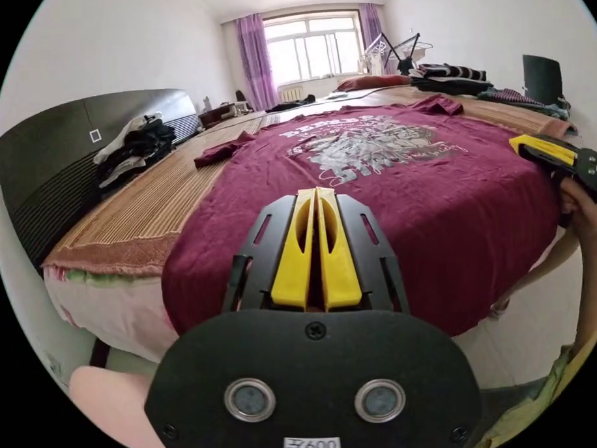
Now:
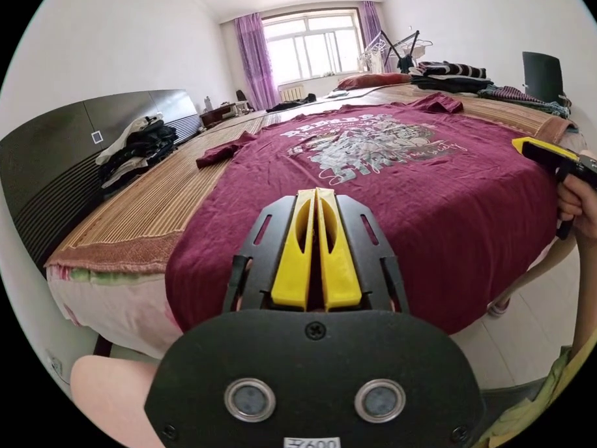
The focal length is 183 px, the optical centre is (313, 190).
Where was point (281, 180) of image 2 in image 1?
[280, 180]
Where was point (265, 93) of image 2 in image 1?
[265, 94]
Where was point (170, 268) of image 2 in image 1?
[166, 271]
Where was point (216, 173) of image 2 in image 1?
[214, 173]
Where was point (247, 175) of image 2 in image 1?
[246, 175]
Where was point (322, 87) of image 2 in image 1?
[321, 88]
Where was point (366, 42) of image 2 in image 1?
[366, 43]
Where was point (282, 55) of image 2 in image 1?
[282, 56]
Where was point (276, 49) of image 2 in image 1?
[276, 50]
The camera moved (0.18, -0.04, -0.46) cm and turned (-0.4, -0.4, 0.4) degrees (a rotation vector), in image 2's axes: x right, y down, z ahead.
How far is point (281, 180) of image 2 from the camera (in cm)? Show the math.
Same point in image 1: (280, 180)
Lens distortion: small
With the camera's turn undone = (280, 180) rotated by (0.4, 0.4, -0.4) degrees = (281, 179)
Parallax in y = 179 - 180 = -1 px, too small to triangulate
Depth ≈ 30.0 cm
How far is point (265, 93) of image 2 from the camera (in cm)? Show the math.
Same point in image 1: (265, 94)
Lens distortion: too large to triangulate
Depth ≈ 404.9 cm
